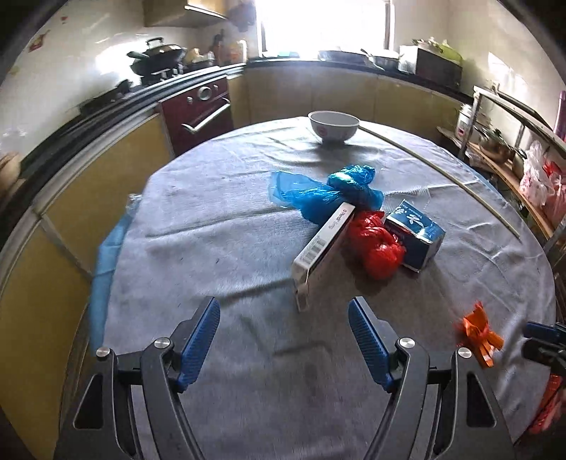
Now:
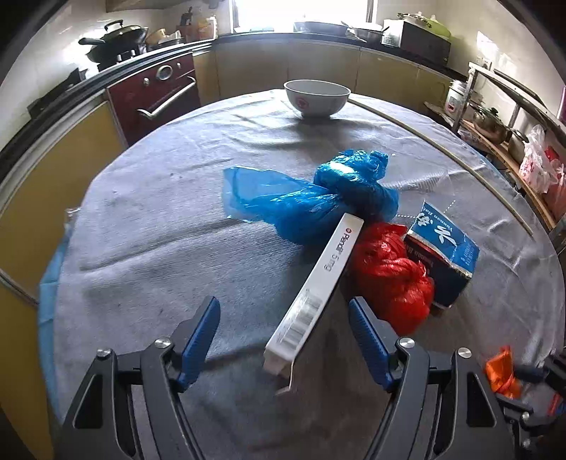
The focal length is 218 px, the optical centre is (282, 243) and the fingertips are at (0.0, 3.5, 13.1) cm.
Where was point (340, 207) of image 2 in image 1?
[341, 199]
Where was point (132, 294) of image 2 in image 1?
[193, 252]
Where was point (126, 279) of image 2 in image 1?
[188, 242]
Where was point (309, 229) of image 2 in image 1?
[321, 211]
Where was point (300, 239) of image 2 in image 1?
[315, 217]
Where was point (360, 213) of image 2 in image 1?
[354, 203]
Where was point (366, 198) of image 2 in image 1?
[357, 194]
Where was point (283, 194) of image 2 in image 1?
[306, 189]
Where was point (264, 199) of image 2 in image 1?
[294, 191]
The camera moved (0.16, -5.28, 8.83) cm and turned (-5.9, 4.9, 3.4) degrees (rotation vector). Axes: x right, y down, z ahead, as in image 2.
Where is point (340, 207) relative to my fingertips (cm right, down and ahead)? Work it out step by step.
In image 1: (341, 199)
Lens distortion: small
Without the rotation = (341, 199) rotated by (5.9, -4.9, -3.4) degrees = (319, 173)
Parallax in y = 173 − 207 = -34 px
Pixels from centre = 173 − 243 = -70 px
Depth = (focal length × move down − pixels from centre × move ahead) / parallax = (218 × (-5.28) − (-70) × 8.83) / (-34) = (-1151.04 − (-618.1)) / (-34) = -532.94 / (-34) = 15.7 cm
Right of the camera ≈ 4.3 cm
Down from the camera ≈ -2.7 cm
Offset = (right, down, depth) − fingertips = (4.3, -2.7, 15.7) − (0.0, 3.5, 13.1) = (4.3, -6.2, 2.6) cm
Between the fingers? no
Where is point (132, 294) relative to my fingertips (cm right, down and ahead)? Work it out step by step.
In image 1: (193, 252)
Lens distortion: too large to triangulate
Depth by eye ≈ 15.2 cm
Right of the camera ≈ -13.0 cm
Down from the camera ≈ 4.5 cm
Offset = (right, down, depth) − fingertips = (-13.0, 4.5, 15.2) − (0.0, 3.5, 13.1) = (-13.0, 1.0, 2.1) cm
Between the fingers? no
